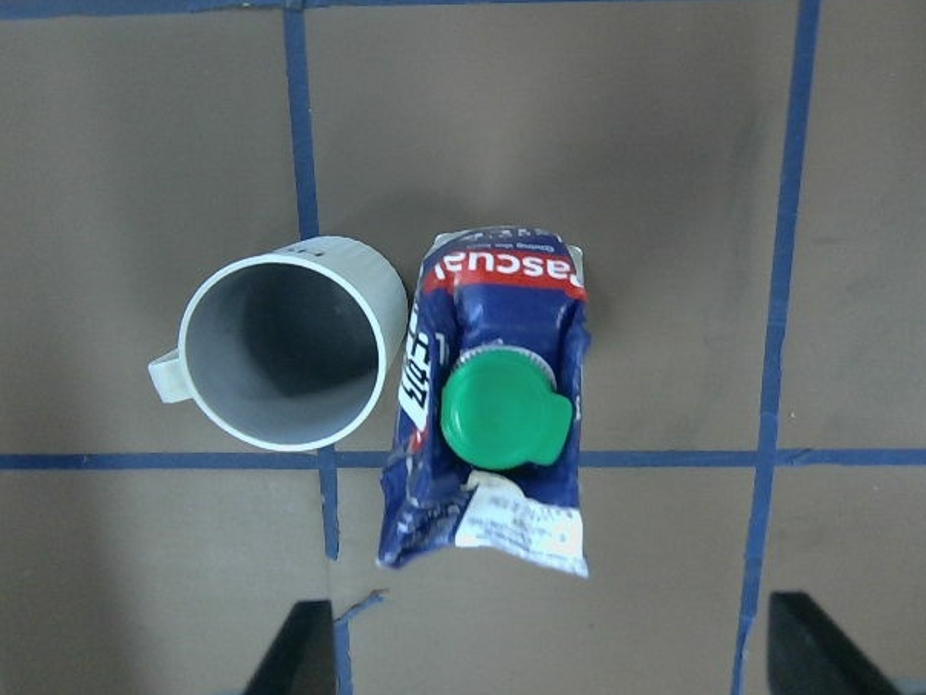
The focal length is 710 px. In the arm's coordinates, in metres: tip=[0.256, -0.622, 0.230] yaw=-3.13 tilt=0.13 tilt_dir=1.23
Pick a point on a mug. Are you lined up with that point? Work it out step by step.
Mug: at (292, 335)
Spot straight below the gripper: (544, 558)
Offset right in the image ≈ -0.129 m
Offset up in the image ≈ 0.023 m
Image right, in the arm's axes = (cos(yaw), sin(yaw)) = (cos(-3.13), sin(-3.13)) = (-1.000, -0.012)
Image up, in the arm's axes = (-sin(yaw), cos(yaw)) = (0.012, -1.000)
Move = offset right × image right + offset up × image up = -0.129 × (-1.000, -0.012) + 0.023 × (0.012, -1.000) = (0.129, -0.021) m
Target = tip + move = (0.256, -0.622) + (0.129, -0.021) = (0.385, -0.643) m
Length of the move = √(0.129² + (-0.021)²) = 0.131 m
Lined up (within 0.02 m)? 0.131 ≥ 0.02, so no
